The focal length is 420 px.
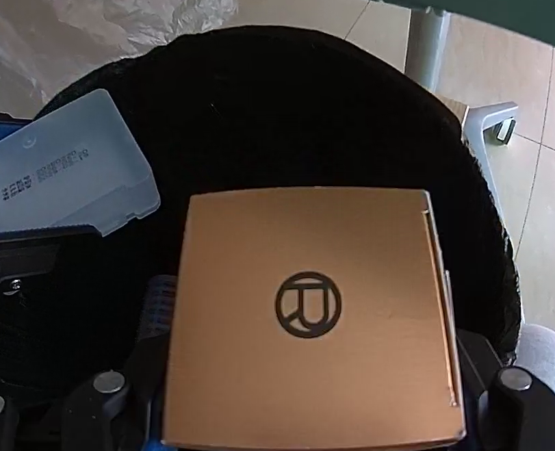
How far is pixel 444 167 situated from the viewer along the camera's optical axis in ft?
0.503

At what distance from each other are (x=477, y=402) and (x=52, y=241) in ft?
0.436

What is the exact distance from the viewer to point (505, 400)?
0.222 ft

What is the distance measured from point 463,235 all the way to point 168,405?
12.0 cm

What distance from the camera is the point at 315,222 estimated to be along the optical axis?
0.301 feet

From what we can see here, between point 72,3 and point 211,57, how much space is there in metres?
0.345

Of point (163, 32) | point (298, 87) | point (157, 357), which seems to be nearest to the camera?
point (157, 357)

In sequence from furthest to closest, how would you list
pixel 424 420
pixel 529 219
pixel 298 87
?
1. pixel 529 219
2. pixel 298 87
3. pixel 424 420

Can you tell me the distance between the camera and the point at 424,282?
0.082 meters

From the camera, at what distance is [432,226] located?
0.089 meters

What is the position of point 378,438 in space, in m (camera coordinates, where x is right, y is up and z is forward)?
(0.017, -0.038, 0.066)

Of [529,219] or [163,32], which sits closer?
[163,32]

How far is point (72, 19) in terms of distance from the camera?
1.360 ft

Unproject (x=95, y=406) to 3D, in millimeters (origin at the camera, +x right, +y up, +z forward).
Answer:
(-36, -35, 71)

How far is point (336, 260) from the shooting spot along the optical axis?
0.282 feet

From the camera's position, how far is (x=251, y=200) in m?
0.097

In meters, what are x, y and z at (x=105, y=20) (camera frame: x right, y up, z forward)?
(-0.226, 0.255, 0.459)

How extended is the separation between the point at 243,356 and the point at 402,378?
0.098ft

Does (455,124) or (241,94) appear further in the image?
(241,94)

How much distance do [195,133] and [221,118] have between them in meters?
0.017

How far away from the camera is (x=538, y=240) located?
2.680 feet

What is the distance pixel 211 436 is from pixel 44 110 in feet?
0.602

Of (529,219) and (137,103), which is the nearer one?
(137,103)
